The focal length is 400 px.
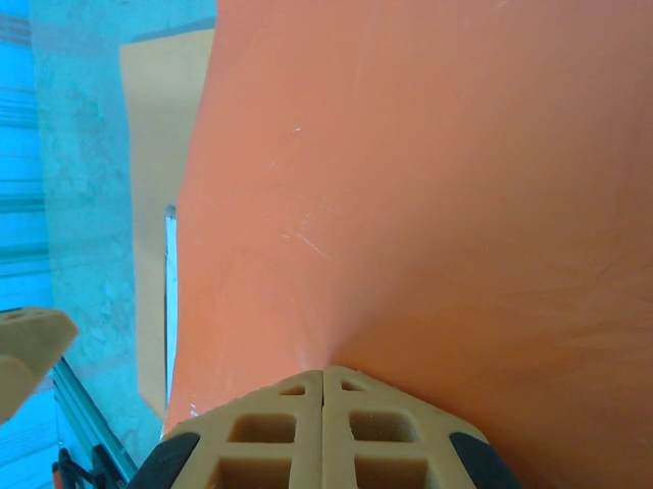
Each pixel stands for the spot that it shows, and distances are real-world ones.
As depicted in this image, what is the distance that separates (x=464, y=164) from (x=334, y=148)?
2.9 cm

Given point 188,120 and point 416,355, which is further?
point 188,120

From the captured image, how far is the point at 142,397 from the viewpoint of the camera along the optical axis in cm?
37.3

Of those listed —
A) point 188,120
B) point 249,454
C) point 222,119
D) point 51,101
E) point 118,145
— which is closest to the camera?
point 249,454

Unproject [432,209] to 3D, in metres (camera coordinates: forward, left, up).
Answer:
(0.070, -0.019, 0.006)

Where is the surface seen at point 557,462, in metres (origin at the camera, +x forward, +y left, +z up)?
(0.061, -0.036, -0.034)

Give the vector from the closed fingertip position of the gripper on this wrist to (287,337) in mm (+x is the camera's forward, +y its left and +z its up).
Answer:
(7, 10, 10)

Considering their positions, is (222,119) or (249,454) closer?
(249,454)

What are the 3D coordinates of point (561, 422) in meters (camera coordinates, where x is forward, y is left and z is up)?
(0.060, -0.036, -0.027)

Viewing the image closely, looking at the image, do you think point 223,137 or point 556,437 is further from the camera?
point 223,137

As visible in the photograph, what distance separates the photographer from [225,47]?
0.355 ft

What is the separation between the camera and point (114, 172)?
351 mm

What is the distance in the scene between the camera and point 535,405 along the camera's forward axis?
6.2 centimetres

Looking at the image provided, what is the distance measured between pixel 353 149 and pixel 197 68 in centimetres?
19.8

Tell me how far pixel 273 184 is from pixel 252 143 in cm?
1.4

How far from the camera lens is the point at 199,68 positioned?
0.237 metres

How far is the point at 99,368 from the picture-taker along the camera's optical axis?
0.461m

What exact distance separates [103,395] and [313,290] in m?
0.479

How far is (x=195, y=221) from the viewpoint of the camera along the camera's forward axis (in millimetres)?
124

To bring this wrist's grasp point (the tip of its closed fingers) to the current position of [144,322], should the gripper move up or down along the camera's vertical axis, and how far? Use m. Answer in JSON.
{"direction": "down", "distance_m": 0.036}

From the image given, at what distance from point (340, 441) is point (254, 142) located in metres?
0.072

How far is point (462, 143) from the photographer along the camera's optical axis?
2.58 inches

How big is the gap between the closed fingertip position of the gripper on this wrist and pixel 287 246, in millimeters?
34

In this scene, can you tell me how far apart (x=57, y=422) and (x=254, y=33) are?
2.634 feet

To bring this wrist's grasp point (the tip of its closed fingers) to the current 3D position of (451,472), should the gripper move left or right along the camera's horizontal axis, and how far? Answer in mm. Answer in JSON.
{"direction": "right", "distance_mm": 17}

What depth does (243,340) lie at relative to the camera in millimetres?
115

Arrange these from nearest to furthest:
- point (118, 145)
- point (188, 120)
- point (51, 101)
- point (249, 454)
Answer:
1. point (249, 454)
2. point (188, 120)
3. point (118, 145)
4. point (51, 101)
